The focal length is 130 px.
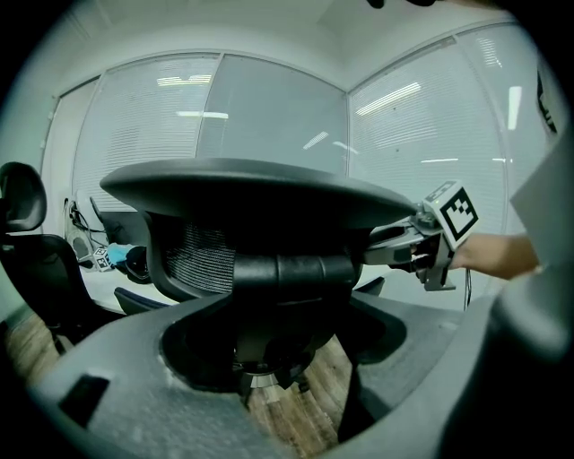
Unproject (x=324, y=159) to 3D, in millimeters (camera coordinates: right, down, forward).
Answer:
(319, -597, 1089)

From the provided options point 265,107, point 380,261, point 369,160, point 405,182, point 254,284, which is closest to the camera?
point 254,284

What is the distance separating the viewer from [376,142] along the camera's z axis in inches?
34.59

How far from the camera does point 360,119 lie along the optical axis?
974 millimetres

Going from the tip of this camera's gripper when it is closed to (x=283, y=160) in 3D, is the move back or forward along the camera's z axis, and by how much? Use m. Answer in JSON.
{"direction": "forward", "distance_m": 0.855}

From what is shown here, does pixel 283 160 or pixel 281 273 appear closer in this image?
pixel 281 273

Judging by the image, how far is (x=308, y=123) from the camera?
0.979 m

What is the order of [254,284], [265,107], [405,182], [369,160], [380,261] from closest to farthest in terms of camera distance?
[254,284]
[380,261]
[405,182]
[265,107]
[369,160]

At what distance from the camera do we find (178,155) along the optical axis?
69.0 cm

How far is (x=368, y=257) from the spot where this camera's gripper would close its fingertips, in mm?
129

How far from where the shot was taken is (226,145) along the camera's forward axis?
2.620 feet

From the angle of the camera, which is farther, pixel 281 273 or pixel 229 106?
pixel 229 106

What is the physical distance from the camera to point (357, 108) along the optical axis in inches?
38.69

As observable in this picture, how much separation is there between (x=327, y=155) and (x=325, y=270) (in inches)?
49.94

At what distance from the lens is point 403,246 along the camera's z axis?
144 mm

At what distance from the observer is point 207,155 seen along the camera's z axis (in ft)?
2.515

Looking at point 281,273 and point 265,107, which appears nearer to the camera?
point 281,273

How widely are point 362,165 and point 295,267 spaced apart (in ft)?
4.233

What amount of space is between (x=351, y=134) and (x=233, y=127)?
1074mm

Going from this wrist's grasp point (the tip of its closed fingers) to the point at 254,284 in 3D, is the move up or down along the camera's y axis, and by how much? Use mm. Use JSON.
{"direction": "up", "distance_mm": 25}

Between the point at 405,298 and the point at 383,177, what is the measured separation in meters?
0.881

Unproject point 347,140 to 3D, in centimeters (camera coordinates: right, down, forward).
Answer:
(59.2, -86.3, 114.3)

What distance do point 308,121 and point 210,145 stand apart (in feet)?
2.675

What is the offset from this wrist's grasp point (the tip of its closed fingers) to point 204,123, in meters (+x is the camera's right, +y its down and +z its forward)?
(-0.581, -0.769, 0.595)

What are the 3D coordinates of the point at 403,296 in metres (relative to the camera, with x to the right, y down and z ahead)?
(0.797, 0.478, 0.707)

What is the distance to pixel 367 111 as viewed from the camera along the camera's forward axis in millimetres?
894

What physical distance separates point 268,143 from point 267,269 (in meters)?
1.057
